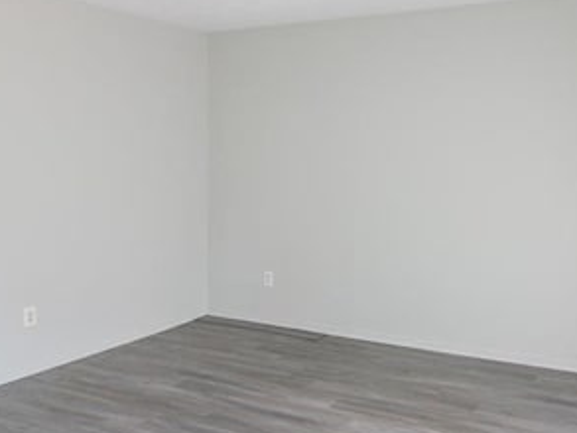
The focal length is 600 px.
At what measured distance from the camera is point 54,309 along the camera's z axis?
4.51 metres

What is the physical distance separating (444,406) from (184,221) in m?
2.85

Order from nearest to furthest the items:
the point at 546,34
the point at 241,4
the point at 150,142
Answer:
the point at 546,34 → the point at 241,4 → the point at 150,142

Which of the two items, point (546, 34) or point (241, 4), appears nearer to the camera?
point (546, 34)

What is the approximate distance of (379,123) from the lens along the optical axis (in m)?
4.47

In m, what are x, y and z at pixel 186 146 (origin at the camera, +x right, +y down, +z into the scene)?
(-0.81, -0.60, 5.34)

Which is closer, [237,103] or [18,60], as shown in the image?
[18,60]

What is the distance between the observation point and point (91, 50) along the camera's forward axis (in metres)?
4.54

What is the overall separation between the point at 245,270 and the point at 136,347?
3.42ft

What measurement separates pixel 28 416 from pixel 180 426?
2.87 ft

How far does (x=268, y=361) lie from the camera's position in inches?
172

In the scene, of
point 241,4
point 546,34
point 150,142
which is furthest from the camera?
point 150,142

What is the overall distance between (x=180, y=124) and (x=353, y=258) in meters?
1.85

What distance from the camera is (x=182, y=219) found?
211 inches

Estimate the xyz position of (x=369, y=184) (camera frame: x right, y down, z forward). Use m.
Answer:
(0.64, -0.25, 4.58)

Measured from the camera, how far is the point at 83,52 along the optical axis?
449 centimetres

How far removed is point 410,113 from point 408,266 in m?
1.15

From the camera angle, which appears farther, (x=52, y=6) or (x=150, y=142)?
(x=150, y=142)

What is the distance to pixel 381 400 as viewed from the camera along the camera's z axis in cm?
356

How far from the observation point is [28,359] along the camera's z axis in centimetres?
437

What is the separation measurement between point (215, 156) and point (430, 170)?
2.05 metres

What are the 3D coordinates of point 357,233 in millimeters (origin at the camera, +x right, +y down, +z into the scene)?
(560, 128, 4682)

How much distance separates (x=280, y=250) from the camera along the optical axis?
5150mm
